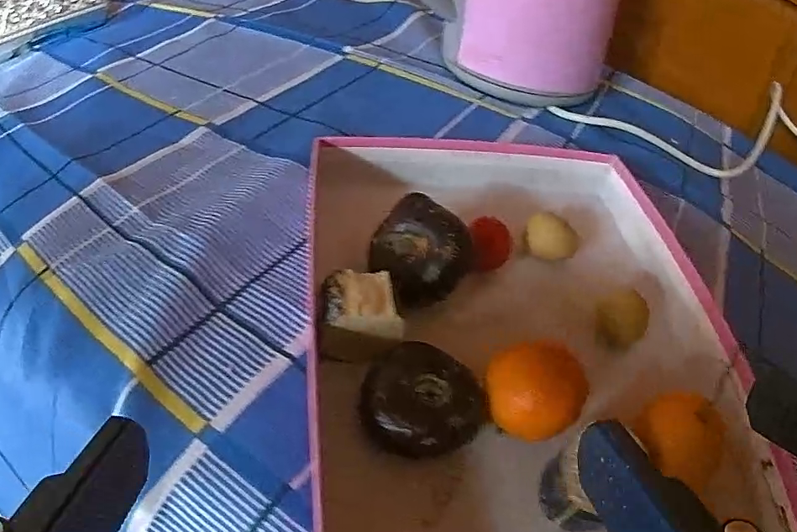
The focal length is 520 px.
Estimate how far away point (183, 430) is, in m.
0.18
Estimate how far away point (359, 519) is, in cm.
16.3
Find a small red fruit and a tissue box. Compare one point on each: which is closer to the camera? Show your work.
Small red fruit: at (490, 238), depth ≈ 24.0 cm
Tissue box: at (13, 6), depth ≈ 41.0 cm
Comparison: 24.0 < 41.0
Closer: small red fruit
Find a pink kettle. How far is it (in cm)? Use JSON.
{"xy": [526, 10], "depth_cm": 33.9}
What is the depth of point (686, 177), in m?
0.34
